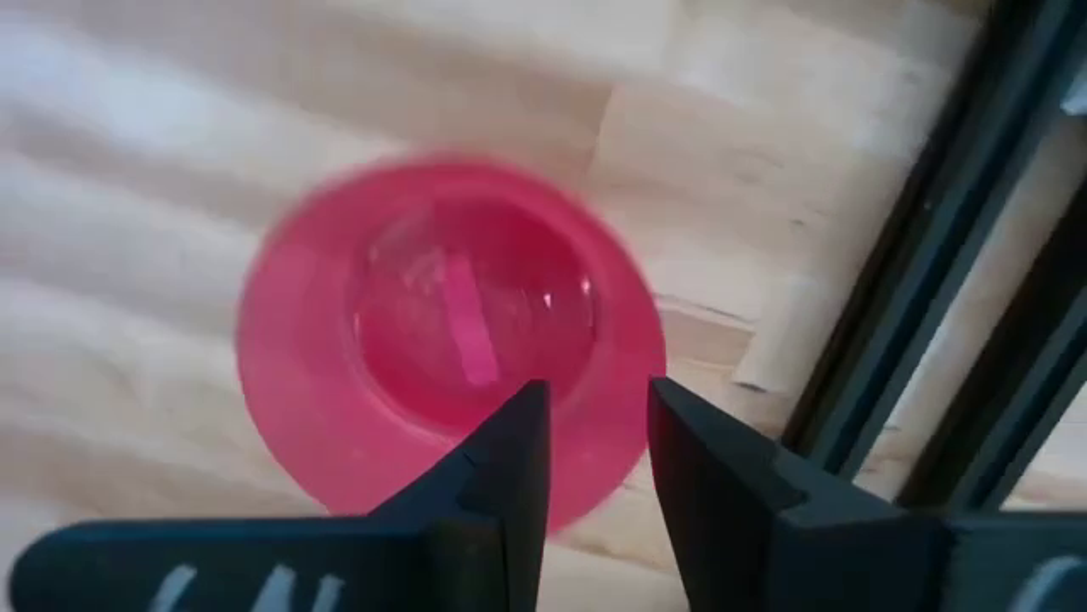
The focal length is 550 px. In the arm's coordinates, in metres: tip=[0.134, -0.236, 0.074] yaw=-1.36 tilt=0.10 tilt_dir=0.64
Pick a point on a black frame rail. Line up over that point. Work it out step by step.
Black frame rail: at (1002, 104)
Spot straight below the gripper: (593, 295)
Offset right in the picture ≈ 0.117 m
Offset up in the picture ≈ 0.063 m
Picture right, in the arm's axes = (cos(yaw), sin(yaw)) = (cos(-1.36), sin(-1.36)) = (0.209, -0.978)
Picture up, in the arm's axes = (-sin(yaw), cos(yaw)) = (0.978, 0.209)
Move = offset right · picture right + offset up · picture up = 0.117 · (0.209, -0.978) + 0.063 · (0.978, 0.209) = (0.086, -0.101) m
Target = tip + move = (0.134, -0.236) + (0.086, -0.101) = (0.220, -0.337) m
Length of the move = √(0.086² + (-0.101)²) = 0.133 m
Lined up already (within 0.02 m)? 0.133 ≥ 0.02, so no
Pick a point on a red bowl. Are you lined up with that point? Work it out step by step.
Red bowl: at (444, 288)
Spot straight below the gripper: (593, 295)
Offset right in the picture ≈ -0.051 m
Offset up in the picture ≈ 0.004 m
Picture right, in the arm's axes = (cos(yaw), sin(yaw)) = (cos(-1.36), sin(-1.36)) = (0.209, -0.978)
Picture up, in the arm's axes = (-sin(yaw), cos(yaw)) = (0.978, 0.209)
Move = offset right · picture right + offset up · picture up = -0.051 · (0.209, -0.978) + 0.004 · (0.978, 0.209) = (-0.007, 0.051) m
Target = tip + move = (0.134, -0.236) + (-0.007, 0.051) = (0.127, -0.185) m
Length of the move = √((-0.007)² + 0.051²) = 0.051 m
Lined up (within 0.02 m)? 0.051 ≥ 0.02, so no
